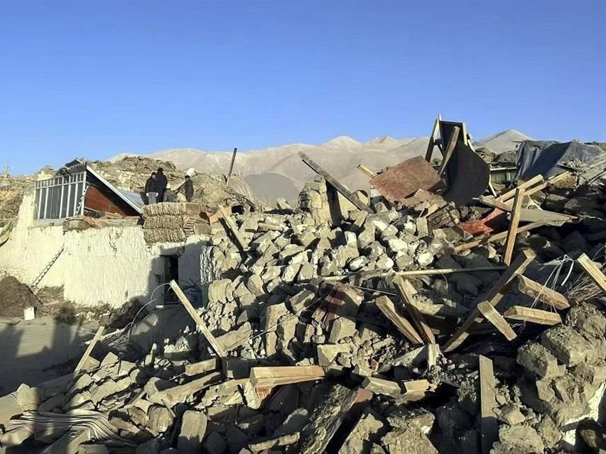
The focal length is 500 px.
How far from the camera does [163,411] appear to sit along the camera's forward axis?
18.8 feet

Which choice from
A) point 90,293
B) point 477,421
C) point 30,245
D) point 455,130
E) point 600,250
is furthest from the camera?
point 30,245

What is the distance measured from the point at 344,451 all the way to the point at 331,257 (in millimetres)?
3175

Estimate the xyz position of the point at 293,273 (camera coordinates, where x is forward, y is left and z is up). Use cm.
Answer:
(721, 14, -67)

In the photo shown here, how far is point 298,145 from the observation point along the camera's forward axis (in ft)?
209

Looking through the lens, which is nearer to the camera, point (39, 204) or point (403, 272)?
point (403, 272)

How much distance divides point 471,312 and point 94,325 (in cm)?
1066

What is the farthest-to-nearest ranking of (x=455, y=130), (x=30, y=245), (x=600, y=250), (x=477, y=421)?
(x=30, y=245)
(x=455, y=130)
(x=600, y=250)
(x=477, y=421)

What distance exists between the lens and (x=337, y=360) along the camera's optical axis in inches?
214

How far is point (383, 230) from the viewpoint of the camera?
7468 millimetres

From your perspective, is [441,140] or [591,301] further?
[441,140]

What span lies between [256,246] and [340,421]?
4.36m

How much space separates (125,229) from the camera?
13.1m

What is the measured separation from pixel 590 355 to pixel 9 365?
1025 centimetres

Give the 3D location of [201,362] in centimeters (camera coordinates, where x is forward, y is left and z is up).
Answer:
(633, 128, -171)

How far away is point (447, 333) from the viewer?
5297 millimetres

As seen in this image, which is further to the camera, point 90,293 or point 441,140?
point 90,293

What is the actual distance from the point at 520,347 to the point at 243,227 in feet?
19.0

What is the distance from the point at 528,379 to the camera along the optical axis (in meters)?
4.32

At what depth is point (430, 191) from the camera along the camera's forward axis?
9.66m

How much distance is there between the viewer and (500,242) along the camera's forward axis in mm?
7727

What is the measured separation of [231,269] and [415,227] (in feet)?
10.5

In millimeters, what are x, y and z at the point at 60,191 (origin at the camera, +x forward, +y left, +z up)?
(17569, 8561, 1264)
